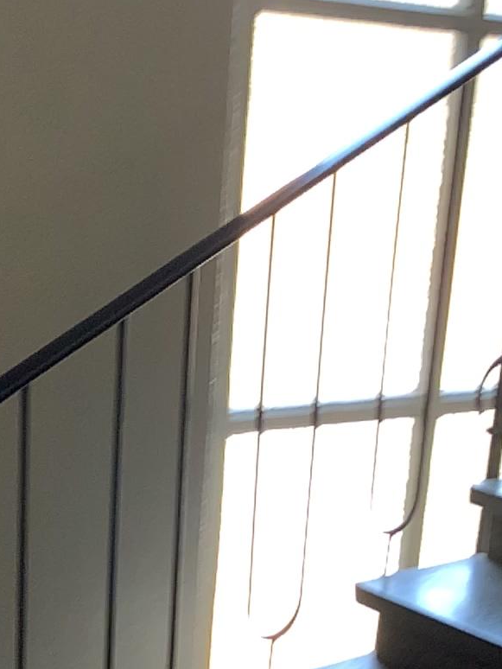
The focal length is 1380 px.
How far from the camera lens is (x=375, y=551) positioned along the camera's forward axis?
3.24 meters

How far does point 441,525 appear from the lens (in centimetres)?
332

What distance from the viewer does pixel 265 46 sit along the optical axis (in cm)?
298

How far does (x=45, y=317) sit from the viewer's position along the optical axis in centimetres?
247

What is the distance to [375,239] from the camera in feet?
9.72

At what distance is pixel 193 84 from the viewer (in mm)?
2586

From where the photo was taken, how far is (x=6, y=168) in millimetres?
2378

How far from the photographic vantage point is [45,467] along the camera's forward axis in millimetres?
2520

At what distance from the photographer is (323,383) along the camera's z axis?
121 inches
